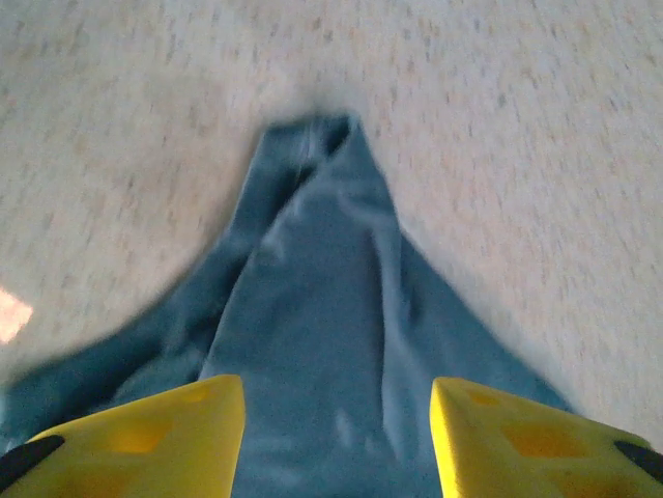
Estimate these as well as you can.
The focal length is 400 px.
Now find how far pixel (495, 65) is from the shirt at (310, 332).
a) 10.0 inches
b) 6.3 inches
=> b)
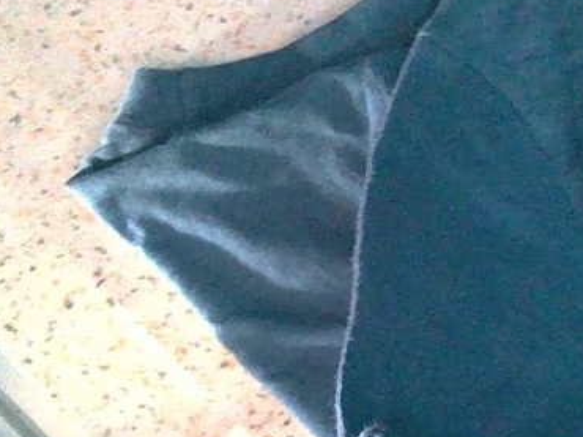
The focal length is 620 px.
Now find how far the sleeve at (246, 231) is from pixel (63, 232).
a) 2.7 inches
b) 1.6 inches
=> a)
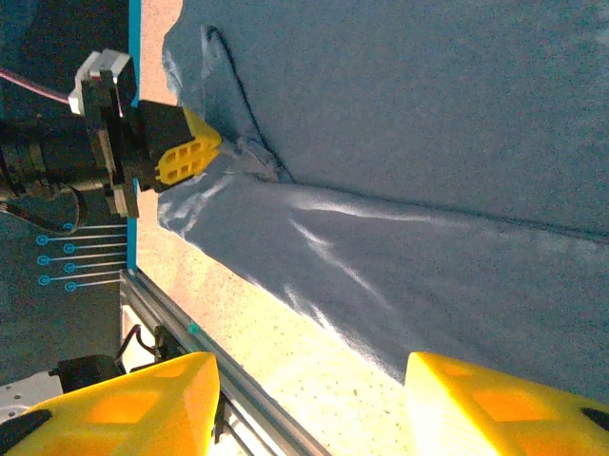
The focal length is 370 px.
Now find how far the metal rail at (201, 343) is from the blue cloth at (409, 124).
a) 6.5 inches
b) 9.8 inches
c) 14.7 inches
=> c)
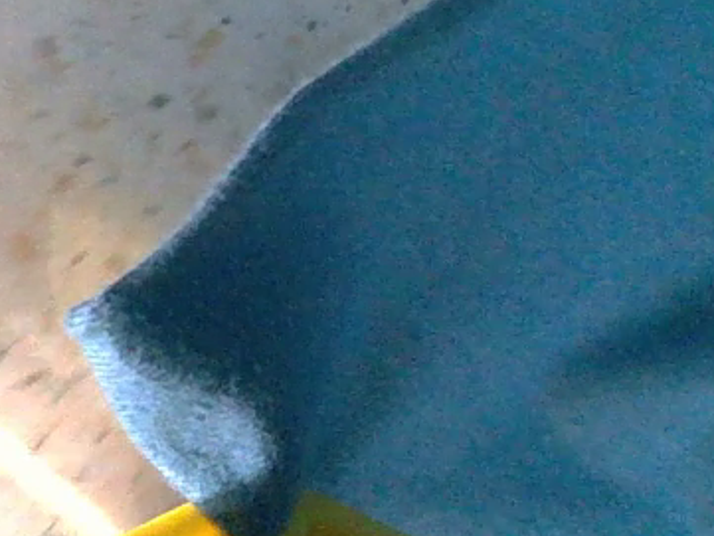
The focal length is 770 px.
Now find how far the blue cloth at (570, 275) is from pixel (135, 72).
a) 2.9 inches
b) 1.7 inches
=> a)
